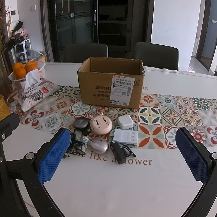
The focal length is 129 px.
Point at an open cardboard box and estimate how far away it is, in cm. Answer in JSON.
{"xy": [110, 84], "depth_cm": 45.1}
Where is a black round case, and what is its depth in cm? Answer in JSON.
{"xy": [82, 123], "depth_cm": 41.1}
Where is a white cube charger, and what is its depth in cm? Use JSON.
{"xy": [124, 122], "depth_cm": 42.3}
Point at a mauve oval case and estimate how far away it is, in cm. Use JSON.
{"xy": [98, 145], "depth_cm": 34.4}
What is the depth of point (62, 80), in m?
0.686
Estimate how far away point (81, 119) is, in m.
0.426
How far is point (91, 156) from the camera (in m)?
0.341
